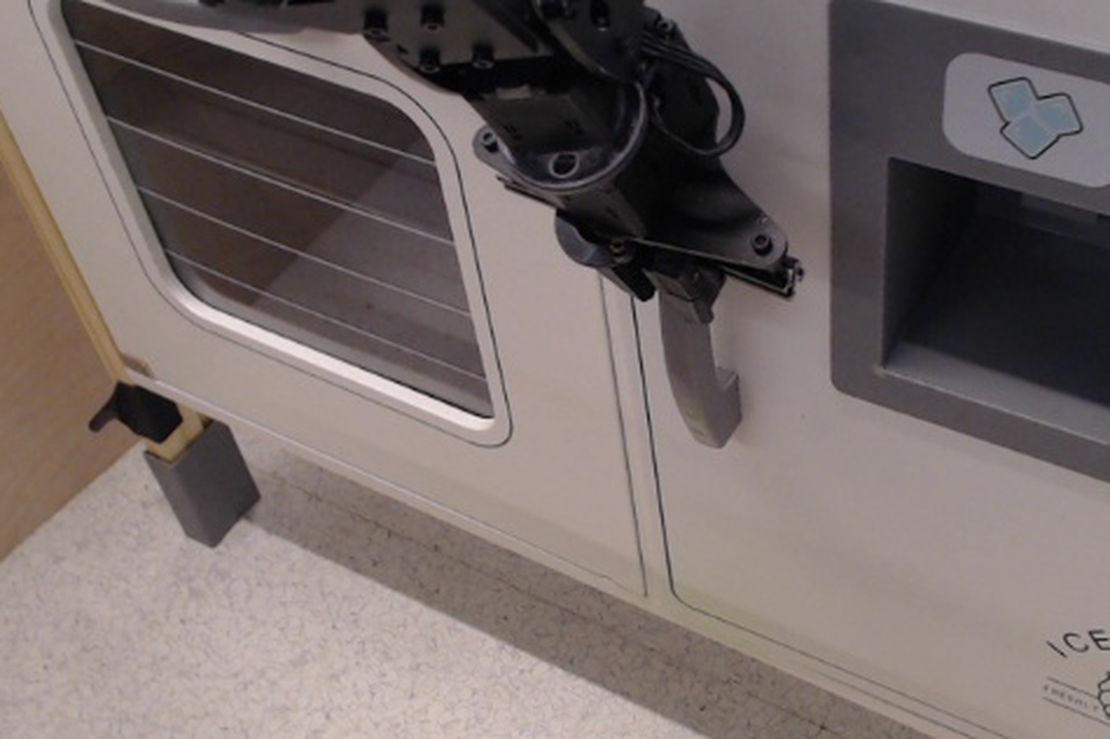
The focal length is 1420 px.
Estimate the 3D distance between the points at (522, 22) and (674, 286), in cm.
13.6
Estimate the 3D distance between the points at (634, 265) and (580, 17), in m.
0.15
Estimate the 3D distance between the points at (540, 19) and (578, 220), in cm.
12.2
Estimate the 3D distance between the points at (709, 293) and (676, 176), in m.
0.04
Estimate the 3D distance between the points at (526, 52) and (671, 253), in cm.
11.9
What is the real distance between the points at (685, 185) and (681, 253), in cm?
2.1
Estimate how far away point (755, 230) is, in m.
0.39
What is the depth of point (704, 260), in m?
0.41
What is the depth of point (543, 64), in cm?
32.7
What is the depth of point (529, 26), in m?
0.30
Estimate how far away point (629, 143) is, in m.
0.35
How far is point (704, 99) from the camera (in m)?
0.40
